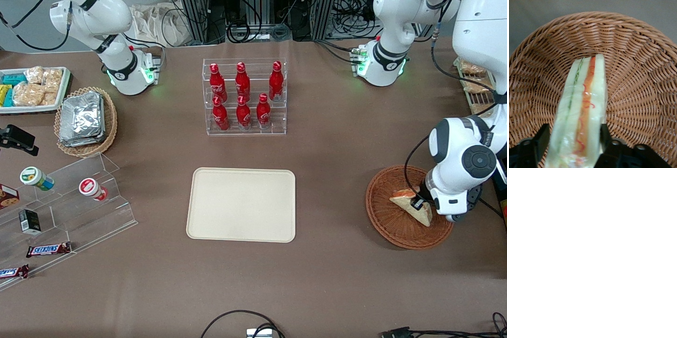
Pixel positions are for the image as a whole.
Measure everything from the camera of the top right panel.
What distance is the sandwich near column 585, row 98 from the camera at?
Around 160 millimeters.

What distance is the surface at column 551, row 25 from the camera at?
Around 177 millimeters.

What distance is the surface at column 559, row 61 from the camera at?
Around 225 millimeters.

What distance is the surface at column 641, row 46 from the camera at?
Around 193 millimeters.

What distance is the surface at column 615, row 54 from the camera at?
Around 216 millimeters.

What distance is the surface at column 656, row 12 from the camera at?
Around 223 millimeters.

